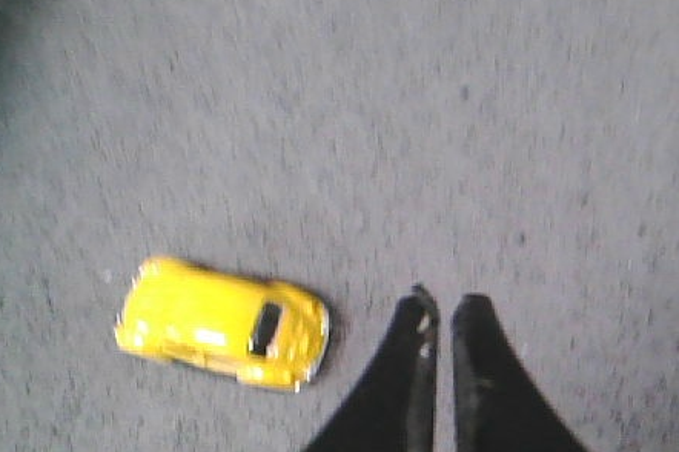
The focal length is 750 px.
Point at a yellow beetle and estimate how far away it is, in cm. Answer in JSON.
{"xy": [257, 331], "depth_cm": 34.9}
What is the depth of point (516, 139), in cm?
40.9
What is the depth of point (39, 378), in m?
0.394
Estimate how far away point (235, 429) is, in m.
0.366
